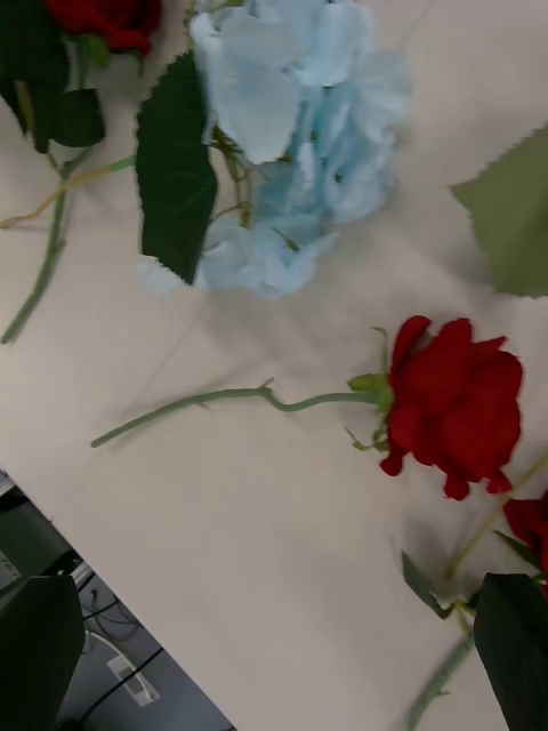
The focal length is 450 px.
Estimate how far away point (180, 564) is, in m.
0.379
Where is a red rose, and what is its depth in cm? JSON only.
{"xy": [461, 407], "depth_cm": 19.5}
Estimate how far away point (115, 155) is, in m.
0.301
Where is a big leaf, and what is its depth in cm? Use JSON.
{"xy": [508, 209], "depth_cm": 17.7}
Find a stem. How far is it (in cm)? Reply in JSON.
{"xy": [263, 392], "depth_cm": 28.4}
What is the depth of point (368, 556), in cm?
30.6
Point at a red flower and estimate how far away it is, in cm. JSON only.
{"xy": [119, 24], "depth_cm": 24.0}
